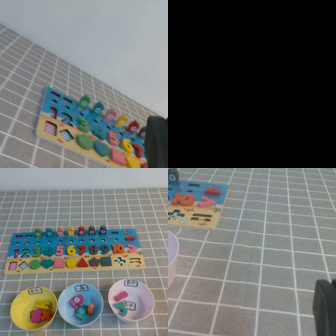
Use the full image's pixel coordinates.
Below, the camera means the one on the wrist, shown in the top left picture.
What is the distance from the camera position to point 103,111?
0.576m

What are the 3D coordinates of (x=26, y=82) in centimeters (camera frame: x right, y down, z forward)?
(-13.0, -0.4, 48.5)

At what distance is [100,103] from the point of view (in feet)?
1.681

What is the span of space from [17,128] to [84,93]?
0.293m

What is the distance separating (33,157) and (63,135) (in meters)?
0.084

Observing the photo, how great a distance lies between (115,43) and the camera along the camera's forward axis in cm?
73.1

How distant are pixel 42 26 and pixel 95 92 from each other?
0.280 meters

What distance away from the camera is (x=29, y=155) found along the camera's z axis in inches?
12.25

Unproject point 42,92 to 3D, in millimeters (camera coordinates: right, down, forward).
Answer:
(-95, 20, 484)

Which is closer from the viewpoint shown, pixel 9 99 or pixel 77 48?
pixel 9 99

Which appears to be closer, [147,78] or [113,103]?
[113,103]

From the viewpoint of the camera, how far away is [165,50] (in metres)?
0.747

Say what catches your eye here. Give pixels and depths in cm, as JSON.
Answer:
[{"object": "board", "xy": [48, 102], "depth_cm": 44.9}]

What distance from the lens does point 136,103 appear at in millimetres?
797

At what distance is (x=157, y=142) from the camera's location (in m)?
0.092

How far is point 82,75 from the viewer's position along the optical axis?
73.7cm

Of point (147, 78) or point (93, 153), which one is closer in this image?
point (93, 153)

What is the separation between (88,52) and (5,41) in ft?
0.898
